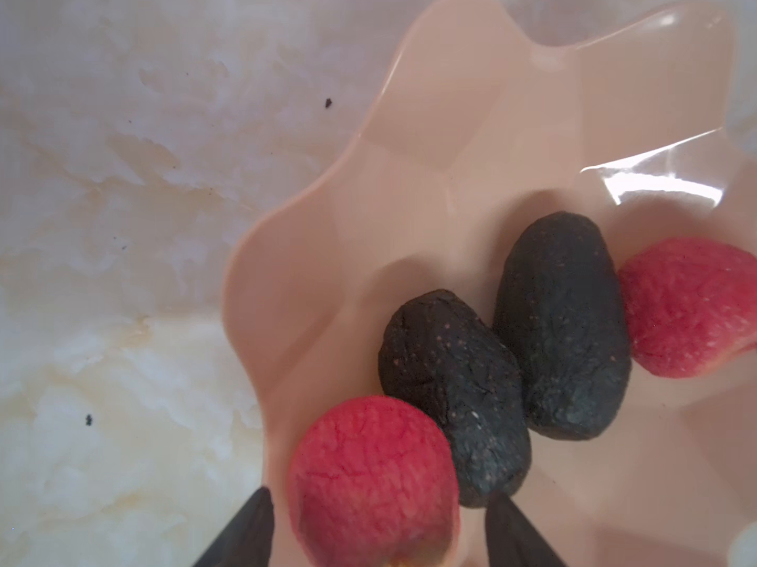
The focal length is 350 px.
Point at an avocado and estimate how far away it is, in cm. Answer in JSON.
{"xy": [448, 366], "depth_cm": 12.2}
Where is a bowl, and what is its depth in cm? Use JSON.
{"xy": [507, 130], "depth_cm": 14.4}
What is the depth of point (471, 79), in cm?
12.1
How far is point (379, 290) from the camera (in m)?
0.154
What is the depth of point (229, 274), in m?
0.096
